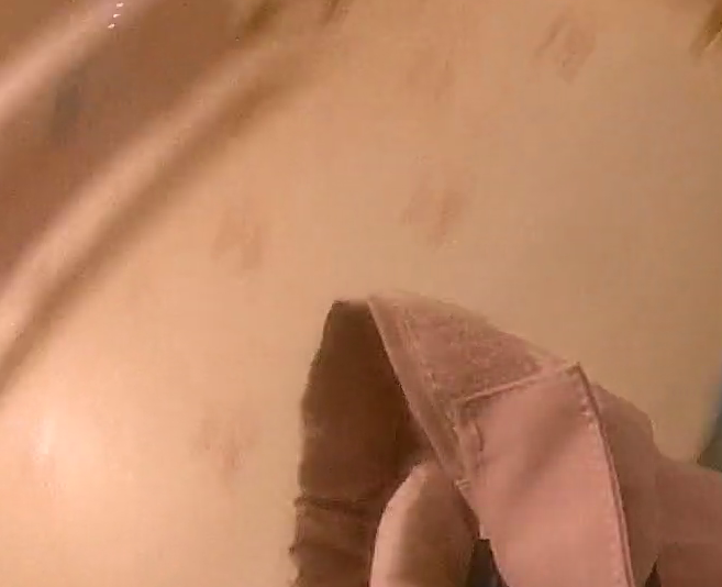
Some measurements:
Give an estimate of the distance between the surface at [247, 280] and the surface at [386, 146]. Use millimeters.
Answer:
roughly 376 mm
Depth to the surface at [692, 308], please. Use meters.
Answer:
roughly 1.002 m
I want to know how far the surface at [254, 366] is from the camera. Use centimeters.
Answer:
roughly 110.2 cm
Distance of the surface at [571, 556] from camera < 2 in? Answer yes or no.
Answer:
no
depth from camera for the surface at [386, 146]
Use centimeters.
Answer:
roughly 130.8 cm
